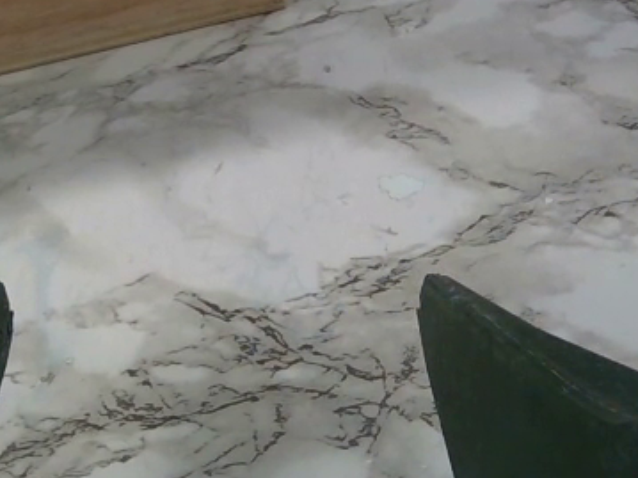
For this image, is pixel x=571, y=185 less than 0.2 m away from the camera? no
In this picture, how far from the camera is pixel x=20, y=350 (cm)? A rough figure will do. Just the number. 22
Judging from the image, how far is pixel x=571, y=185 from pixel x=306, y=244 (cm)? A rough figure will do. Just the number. 9
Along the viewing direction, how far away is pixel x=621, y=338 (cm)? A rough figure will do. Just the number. 22
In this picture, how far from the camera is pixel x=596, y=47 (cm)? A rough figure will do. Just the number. 28
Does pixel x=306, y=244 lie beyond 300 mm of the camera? no
